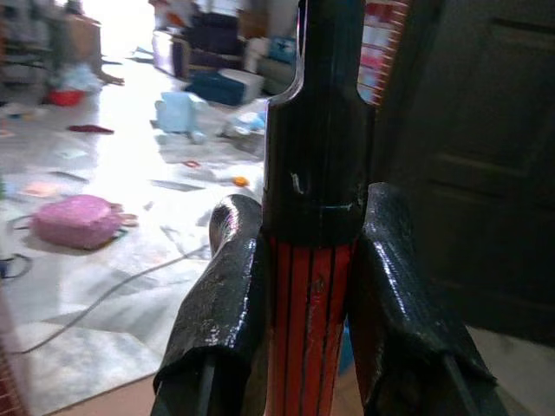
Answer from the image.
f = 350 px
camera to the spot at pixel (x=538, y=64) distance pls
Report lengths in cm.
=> 86.8 cm
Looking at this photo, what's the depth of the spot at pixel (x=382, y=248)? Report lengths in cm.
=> 7.1 cm
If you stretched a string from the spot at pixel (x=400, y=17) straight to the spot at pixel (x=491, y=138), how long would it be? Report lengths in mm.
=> 403 mm
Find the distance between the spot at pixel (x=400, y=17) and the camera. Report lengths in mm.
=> 863 mm
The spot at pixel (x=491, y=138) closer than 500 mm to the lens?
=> No
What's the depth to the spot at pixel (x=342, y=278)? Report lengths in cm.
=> 7.8 cm
